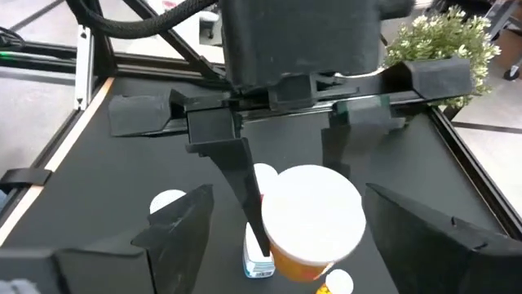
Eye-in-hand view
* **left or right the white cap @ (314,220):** right
